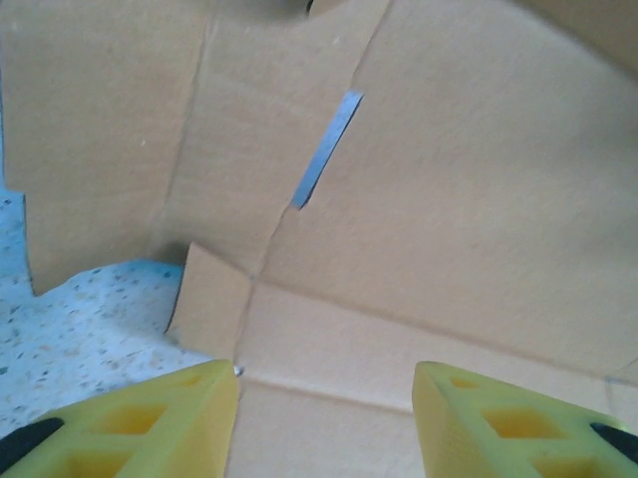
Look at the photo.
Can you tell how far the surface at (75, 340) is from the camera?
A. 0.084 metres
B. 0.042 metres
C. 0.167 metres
C. 0.167 metres
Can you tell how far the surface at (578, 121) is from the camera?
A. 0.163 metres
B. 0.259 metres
A. 0.163 metres
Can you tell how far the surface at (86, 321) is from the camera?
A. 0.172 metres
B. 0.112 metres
A. 0.172 metres
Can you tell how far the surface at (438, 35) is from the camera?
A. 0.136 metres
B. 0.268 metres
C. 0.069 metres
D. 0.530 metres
A. 0.136 metres
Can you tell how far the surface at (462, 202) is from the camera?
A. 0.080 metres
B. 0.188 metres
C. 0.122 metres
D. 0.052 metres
B. 0.188 metres
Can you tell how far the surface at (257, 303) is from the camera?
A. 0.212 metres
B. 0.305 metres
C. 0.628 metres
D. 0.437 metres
A. 0.212 metres
